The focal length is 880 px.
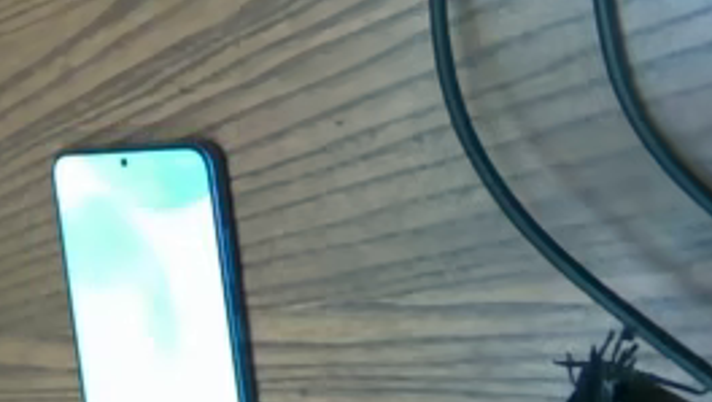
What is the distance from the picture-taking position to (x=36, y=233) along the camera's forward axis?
342 mm

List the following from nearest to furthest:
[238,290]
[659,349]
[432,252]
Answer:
[659,349]
[432,252]
[238,290]

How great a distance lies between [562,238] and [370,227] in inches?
2.17

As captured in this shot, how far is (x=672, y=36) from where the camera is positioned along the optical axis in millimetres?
236

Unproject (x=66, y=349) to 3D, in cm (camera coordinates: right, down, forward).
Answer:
(-11.6, 6.1, 34.8)

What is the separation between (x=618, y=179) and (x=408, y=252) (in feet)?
0.21

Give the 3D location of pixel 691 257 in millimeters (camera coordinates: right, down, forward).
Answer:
(81, 13, 247)

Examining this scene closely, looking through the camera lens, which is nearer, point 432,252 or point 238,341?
point 432,252

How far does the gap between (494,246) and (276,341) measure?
0.08m

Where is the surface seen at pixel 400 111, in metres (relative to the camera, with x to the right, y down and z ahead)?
(0.012, -0.027, 0.269)

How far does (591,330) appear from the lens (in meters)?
0.26

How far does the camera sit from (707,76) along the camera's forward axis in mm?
236

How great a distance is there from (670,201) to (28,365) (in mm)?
251

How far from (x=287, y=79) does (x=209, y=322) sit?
0.287 feet

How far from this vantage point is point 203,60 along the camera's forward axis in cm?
29.4

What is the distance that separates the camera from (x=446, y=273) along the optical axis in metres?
0.27

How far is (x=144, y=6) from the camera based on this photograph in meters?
0.30

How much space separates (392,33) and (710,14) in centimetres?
8.0

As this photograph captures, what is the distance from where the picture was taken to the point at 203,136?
0.30m

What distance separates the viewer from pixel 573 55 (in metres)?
0.25

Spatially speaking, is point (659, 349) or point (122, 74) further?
point (122, 74)

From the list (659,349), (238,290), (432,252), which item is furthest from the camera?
(238,290)
